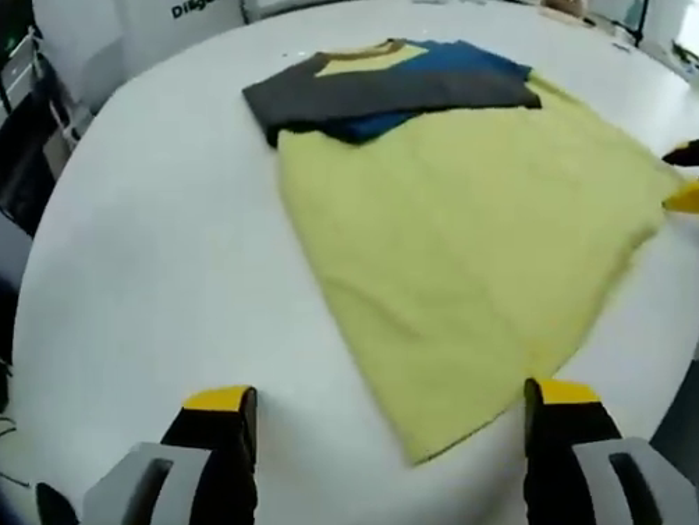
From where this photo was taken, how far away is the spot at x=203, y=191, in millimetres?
211
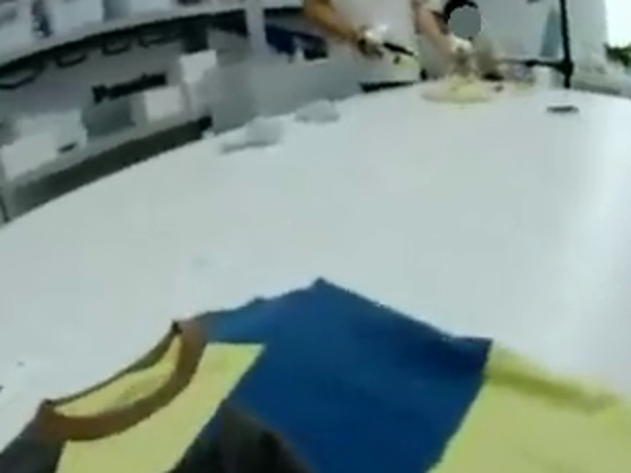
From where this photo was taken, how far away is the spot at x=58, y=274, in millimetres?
452
